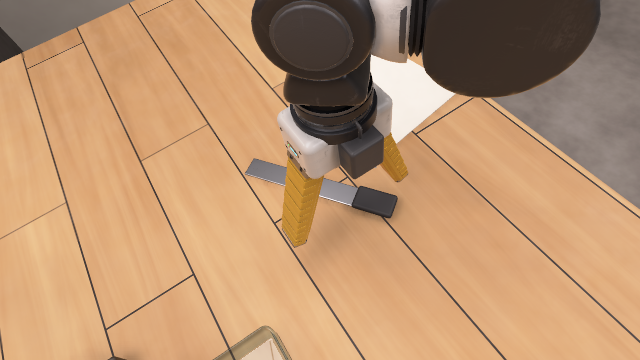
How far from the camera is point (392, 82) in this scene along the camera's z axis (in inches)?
24.93

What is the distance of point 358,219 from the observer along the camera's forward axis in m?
0.516

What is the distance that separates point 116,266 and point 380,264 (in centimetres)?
34.7

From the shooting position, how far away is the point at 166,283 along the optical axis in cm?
50.4

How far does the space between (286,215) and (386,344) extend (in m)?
0.179

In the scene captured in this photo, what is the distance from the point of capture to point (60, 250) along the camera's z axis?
55.1 centimetres

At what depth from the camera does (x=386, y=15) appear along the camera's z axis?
0.206 metres

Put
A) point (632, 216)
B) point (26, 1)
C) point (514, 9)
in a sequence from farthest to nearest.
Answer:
point (26, 1)
point (632, 216)
point (514, 9)

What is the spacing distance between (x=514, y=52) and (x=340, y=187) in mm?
353

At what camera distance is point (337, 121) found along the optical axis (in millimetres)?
288

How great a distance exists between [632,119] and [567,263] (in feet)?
4.271

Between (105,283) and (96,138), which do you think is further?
(96,138)

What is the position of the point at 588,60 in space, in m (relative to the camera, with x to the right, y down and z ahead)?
(1.070, -0.476, 1.579)

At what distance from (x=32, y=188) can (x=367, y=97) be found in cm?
59.0

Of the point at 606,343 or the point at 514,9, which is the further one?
the point at 606,343

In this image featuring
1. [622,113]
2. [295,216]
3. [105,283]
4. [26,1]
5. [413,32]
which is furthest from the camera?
[26,1]

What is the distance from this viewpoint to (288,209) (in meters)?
0.403

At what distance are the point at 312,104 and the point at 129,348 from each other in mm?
384

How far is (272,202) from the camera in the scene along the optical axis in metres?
0.547

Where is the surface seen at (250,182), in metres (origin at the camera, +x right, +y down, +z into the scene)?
(-0.100, 0.004, 0.570)

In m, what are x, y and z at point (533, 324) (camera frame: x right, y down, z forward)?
(0.228, 0.154, 0.422)

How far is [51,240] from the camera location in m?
0.562
